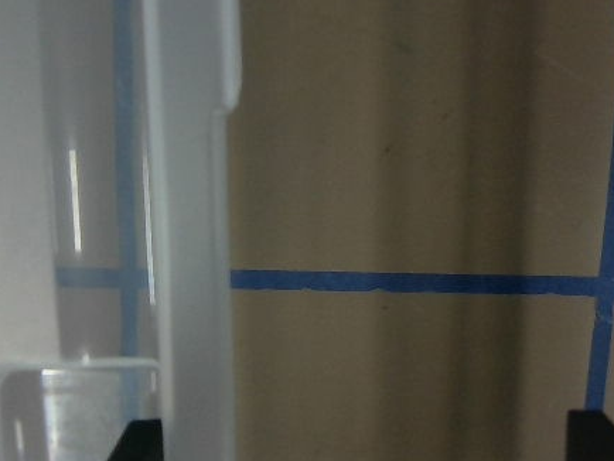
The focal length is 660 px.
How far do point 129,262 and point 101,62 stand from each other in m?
0.096

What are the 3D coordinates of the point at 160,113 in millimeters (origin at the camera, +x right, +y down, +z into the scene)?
(-69, -55, 310)

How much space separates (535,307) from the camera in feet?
1.097

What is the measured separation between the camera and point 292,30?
0.302 m

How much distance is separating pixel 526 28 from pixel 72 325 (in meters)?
0.264

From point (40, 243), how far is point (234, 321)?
102 mm

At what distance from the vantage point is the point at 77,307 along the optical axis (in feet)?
1.083

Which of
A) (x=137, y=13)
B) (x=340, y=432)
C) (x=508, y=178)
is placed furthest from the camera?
(x=340, y=432)

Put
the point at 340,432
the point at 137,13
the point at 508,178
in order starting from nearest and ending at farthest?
1. the point at 137,13
2. the point at 508,178
3. the point at 340,432

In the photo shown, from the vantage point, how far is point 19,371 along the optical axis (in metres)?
0.337

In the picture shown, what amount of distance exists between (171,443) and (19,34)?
0.215m

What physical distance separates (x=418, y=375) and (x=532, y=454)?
0.076 metres

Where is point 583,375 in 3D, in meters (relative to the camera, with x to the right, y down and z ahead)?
(0.143, 0.075, 0.343)

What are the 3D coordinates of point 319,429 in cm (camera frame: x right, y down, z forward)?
(0.6, 10.3, 34.7)

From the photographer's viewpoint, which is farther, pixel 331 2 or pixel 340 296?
pixel 340 296

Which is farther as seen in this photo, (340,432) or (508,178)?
(340,432)

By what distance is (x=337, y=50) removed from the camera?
30.5cm

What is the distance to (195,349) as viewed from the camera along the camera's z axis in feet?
1.101

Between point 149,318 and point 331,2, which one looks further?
point 149,318

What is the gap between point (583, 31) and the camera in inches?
11.99

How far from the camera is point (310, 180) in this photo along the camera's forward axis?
1.044 feet

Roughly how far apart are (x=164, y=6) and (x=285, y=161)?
0.298 ft

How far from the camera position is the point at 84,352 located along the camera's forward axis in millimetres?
336
